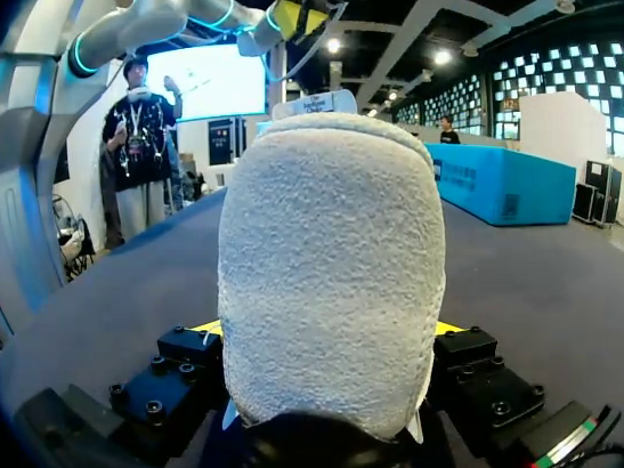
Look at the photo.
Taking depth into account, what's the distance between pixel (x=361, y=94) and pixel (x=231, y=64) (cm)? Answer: around 554.2 cm
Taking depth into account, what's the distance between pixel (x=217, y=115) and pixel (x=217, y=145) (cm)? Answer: around 268.0 cm
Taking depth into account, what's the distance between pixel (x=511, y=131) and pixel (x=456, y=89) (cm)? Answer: around 221.0 cm
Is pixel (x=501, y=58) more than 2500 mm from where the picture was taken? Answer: yes
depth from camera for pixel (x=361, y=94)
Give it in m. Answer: around 5.918 m
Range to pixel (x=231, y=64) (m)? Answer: around 1.490 m
